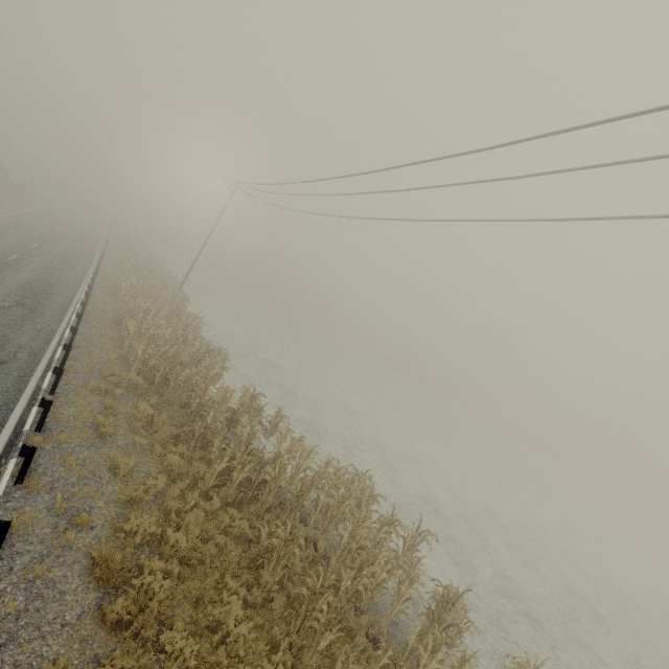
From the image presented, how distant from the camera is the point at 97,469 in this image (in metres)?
8.60

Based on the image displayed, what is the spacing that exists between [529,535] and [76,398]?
23.3 metres

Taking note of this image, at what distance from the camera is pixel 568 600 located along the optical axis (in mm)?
14305

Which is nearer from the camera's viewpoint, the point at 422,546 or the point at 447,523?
the point at 422,546

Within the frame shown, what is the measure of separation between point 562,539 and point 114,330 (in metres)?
29.6

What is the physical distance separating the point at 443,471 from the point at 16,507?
870 inches

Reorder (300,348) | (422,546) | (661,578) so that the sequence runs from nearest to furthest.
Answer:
(422,546) → (661,578) → (300,348)

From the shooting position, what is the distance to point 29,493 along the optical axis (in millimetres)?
7156

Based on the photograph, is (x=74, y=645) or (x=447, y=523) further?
(x=447, y=523)

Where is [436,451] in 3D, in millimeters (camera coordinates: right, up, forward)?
(8255, -9440, 27094)

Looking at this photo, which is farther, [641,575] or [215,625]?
[641,575]

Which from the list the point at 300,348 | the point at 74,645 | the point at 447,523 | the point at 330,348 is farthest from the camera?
the point at 330,348

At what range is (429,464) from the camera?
2283 cm

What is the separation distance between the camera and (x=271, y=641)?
6.77 m

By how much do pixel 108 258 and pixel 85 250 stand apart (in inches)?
83.2

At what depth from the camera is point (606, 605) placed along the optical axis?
51.0ft

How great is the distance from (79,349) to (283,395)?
440 inches
